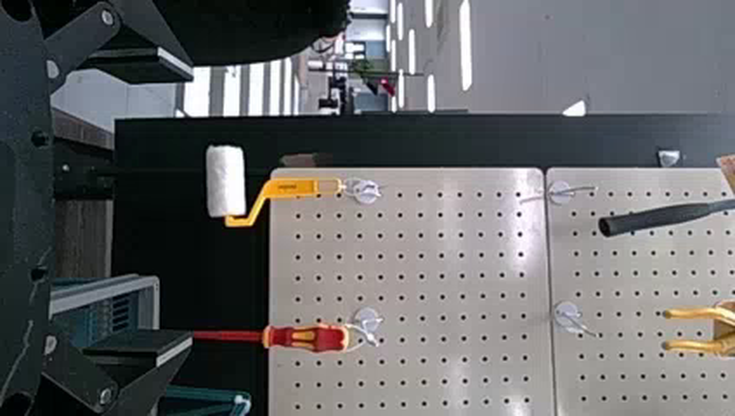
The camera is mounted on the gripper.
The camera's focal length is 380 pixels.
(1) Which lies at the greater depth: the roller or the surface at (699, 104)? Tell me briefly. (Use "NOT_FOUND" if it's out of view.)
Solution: Looks like the surface at (699, 104).
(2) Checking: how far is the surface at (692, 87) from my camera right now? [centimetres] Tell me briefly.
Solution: Somewhere near 177.1 cm.
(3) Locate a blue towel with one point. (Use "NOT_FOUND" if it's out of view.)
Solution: NOT_FOUND
